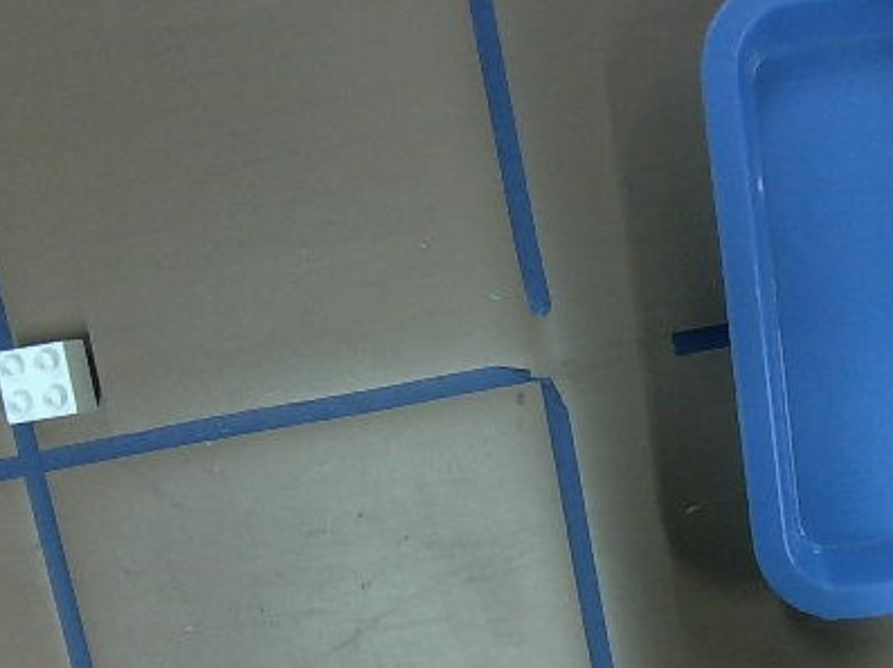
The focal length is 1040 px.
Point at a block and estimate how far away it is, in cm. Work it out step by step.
Location: (46, 381)
Opposite edges: (1, 389), (90, 373)
Apparent size = √((90 − 1)² + (389 − 373)²) = 90 px
True size ≈ 4.1 cm
Distance from the camera = focal length × true size ÷ apparent size = 1040 × 4.1 ÷ 90 = 47.4 cm
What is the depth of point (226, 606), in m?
0.49
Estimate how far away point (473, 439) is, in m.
0.47
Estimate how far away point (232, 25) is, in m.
0.45
